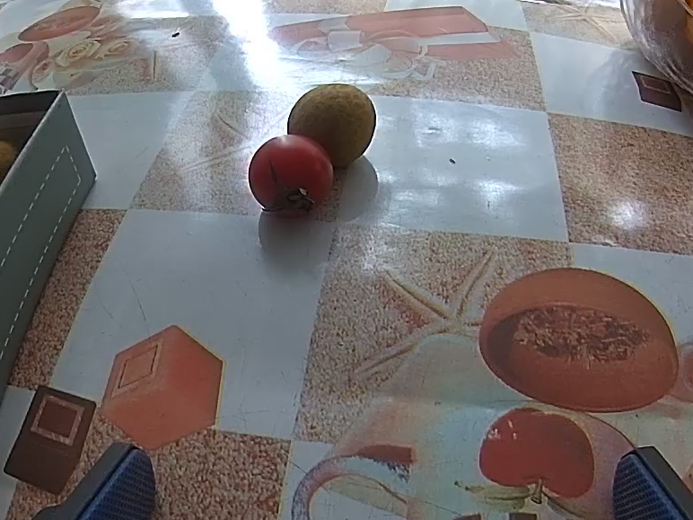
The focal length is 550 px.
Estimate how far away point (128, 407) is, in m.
0.120
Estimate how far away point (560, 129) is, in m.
0.182
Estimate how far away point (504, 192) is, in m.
0.162
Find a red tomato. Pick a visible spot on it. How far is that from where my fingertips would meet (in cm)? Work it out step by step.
Where the fingertips would meet: at (381, 436), depth ~ 13.1 cm
Red tomato: at (289, 173), depth ~ 14.1 cm
Ahead = object depth - fingertip depth = 14.1 - 13.1 = 1.0 cm
Right of the fingertips ~ -2.4 cm
Down from the fingertips ~ -6.6 cm
Distance = sqrt(ahead**2 + right**2 + down**2) = sqrt(1.0**2 + (-2.4)**2 + (-6.6)**2) = 7.1 cm
